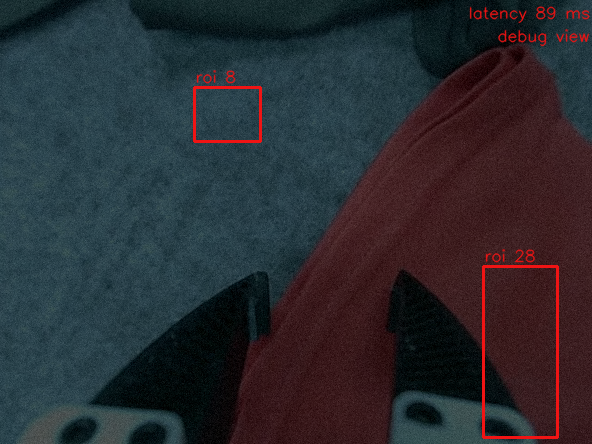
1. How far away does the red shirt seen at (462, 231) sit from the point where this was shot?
13.5cm
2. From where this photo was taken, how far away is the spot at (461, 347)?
9.5cm
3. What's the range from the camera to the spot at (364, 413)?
14.1cm
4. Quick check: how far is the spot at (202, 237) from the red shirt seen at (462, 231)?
8.8cm
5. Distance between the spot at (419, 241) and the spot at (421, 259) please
0.6cm
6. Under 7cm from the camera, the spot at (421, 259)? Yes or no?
no
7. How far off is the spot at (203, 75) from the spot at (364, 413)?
12.6cm
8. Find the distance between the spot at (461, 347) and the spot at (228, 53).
11.3cm
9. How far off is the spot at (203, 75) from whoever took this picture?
14.3cm
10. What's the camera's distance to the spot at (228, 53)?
14.2cm
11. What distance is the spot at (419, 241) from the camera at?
13.4cm
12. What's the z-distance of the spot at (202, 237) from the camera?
15.0cm
